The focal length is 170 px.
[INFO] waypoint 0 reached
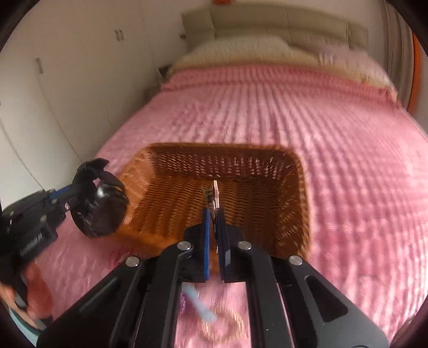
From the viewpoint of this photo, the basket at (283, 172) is 23.6 centimeters away.
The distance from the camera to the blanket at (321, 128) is 36.4 centimeters.
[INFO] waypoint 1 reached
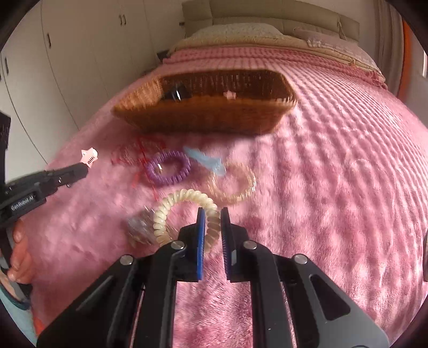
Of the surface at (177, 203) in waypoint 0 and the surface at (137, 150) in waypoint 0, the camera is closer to the surface at (177, 203) in waypoint 0.
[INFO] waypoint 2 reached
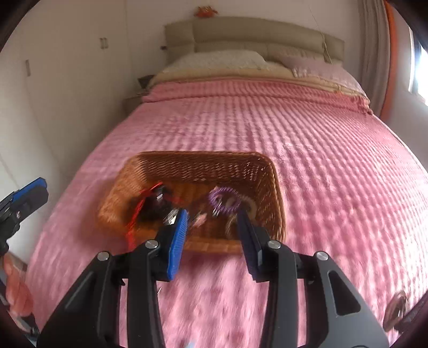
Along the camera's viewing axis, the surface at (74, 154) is 90.8 centimeters out.
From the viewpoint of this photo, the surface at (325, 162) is 36.7 centimeters away.
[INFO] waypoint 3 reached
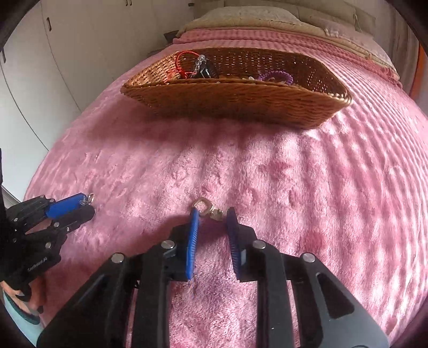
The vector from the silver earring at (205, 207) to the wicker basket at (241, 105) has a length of 11.3 centimeters.
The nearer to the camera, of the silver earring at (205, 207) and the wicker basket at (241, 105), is the silver earring.
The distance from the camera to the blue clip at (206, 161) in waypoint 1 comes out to 19.4 centimeters.
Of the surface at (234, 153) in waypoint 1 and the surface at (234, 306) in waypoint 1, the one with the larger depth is the surface at (234, 153) in waypoint 1.
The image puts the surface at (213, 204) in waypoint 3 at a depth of 13.4 centimeters.
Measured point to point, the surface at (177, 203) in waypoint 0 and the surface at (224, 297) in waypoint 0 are 16.3 centimeters apart.
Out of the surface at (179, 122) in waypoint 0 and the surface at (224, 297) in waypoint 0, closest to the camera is the surface at (224, 297) in waypoint 0.
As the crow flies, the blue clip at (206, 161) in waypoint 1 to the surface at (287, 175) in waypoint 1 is 9.6 centimeters.
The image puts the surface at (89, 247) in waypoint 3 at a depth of 11.6 centimeters.
